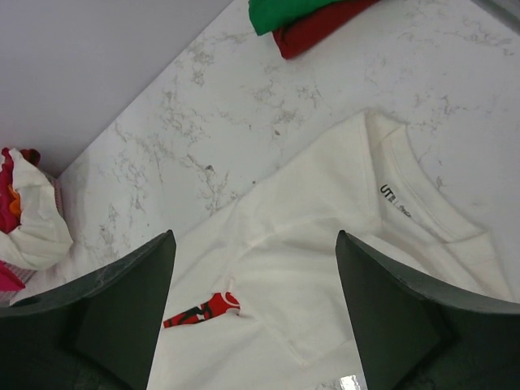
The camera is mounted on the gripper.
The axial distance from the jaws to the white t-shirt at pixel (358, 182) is 17 cm.
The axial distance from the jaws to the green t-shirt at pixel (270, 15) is 41 cm.
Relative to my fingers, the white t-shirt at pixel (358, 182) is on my right.
